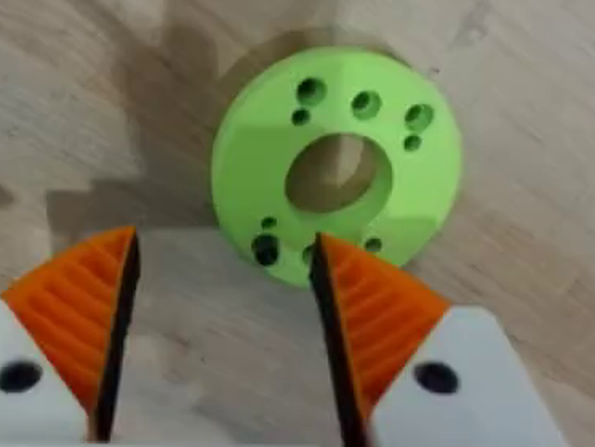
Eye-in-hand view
<question>Figure out whether pixel [274, 374] or pixel [247, 87] is nearer the camera. Use a full sentence.</question>
<answer>Looking at pixel [247, 87] and pixel [274, 374], the camera sits closer to pixel [247, 87].</answer>
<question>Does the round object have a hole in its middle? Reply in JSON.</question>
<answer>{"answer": "yes"}</answer>
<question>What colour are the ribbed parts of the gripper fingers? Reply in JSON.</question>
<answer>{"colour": "orange"}</answer>
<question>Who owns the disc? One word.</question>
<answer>Unknown</answer>
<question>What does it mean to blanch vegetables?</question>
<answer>Boil briefly, then chill quickly</answer>
<question>Tell me: the green dish at pixel [339, 170] or pixel [32, 327], which is nearer the camera? Use a full sentence.</question>
<answer>Between pixel [32, 327] and the green dish at pixel [339, 170], the nearer to the camera turns out to be pixel [32, 327].</answer>
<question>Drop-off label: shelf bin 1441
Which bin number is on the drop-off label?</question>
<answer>The drop-off label says bin 1441.</answer>
